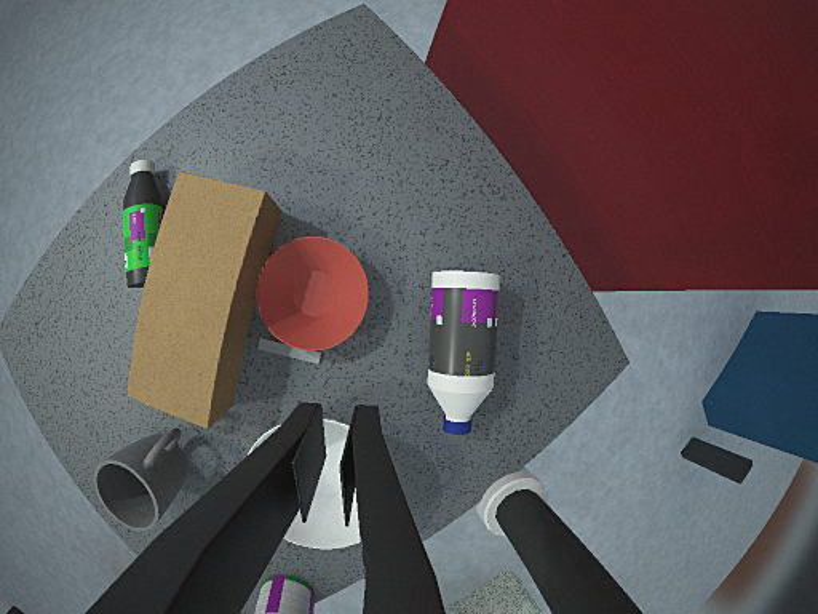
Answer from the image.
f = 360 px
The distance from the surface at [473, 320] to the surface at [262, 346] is 21 cm.
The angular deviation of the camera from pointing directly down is 9 deg.
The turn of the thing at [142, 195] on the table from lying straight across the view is 81 deg.
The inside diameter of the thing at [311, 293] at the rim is 11 cm.
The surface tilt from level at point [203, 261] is 0 deg.
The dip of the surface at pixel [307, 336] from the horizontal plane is 48 deg.
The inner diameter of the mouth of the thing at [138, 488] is 8 cm.
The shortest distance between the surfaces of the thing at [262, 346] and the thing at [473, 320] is 11 cm.
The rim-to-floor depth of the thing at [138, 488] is 9 cm.
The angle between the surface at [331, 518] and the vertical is 23 deg.
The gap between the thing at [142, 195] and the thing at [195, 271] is 1 cm.
